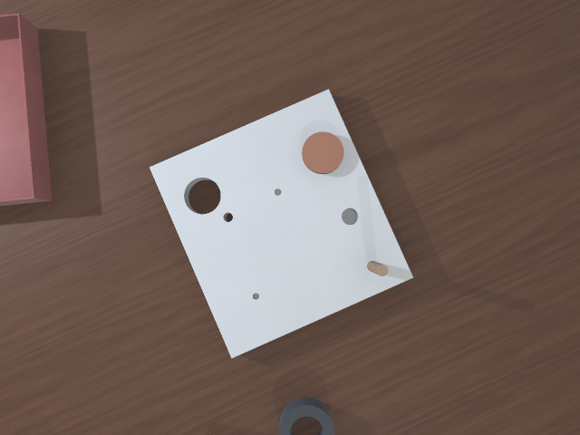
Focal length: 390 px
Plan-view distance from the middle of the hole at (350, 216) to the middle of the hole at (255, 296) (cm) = 12.0
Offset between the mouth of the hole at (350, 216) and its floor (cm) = 1.4
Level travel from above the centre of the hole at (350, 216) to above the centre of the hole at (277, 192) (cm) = 7.5
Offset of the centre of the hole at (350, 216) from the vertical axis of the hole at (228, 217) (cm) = 11.9
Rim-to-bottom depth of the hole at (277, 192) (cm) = 0.7
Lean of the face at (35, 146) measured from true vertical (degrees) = 0
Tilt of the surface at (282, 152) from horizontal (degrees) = 0
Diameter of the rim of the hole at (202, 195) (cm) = 3.6
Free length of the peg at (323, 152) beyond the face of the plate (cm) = 0.6
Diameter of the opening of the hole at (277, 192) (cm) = 0.7
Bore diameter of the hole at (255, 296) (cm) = 0.6
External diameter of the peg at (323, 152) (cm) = 4.1
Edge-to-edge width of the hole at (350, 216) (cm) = 1.7
